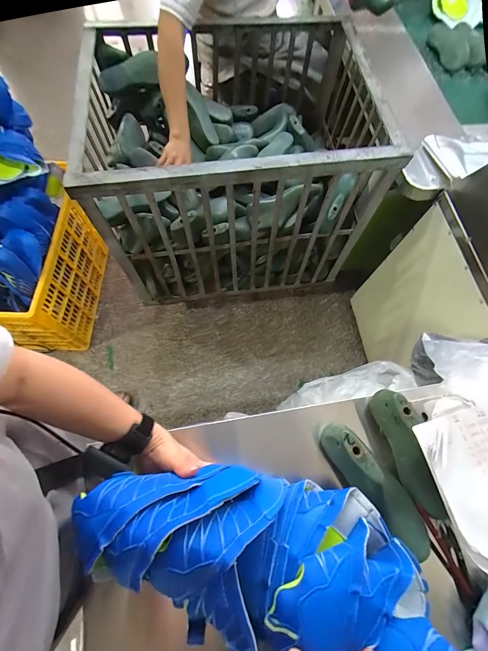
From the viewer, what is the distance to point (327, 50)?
994 millimetres

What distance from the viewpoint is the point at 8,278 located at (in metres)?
0.988

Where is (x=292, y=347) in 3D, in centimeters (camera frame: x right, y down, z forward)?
(22.8, 10.4, 137.0)

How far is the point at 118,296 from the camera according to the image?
144.3cm

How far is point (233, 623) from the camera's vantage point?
1.043ft

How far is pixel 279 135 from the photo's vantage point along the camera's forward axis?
969 mm

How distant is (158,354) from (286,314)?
0.632 m

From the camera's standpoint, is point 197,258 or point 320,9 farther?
point 320,9

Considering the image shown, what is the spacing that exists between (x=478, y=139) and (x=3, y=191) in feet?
4.843

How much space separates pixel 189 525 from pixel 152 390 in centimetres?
102.0

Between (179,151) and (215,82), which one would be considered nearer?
(179,151)

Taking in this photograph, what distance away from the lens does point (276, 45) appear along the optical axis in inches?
37.17

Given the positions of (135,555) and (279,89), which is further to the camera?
(279,89)

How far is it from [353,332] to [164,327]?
0.898 meters

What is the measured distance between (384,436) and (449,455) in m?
0.107

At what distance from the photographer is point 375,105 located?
79.6 centimetres

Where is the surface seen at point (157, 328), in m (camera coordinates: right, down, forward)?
(-0.410, 0.015, 1.388)

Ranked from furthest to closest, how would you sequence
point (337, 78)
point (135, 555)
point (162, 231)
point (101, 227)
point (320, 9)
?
1. point (320, 9)
2. point (337, 78)
3. point (162, 231)
4. point (101, 227)
5. point (135, 555)

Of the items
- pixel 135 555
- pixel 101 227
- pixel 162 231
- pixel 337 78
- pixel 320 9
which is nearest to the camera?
pixel 135 555

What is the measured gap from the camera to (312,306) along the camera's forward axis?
1463mm

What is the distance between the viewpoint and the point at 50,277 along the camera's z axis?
1.046m

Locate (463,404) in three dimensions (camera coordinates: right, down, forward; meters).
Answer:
(0.331, 0.118, 0.443)

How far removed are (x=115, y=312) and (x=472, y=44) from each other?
1.710m
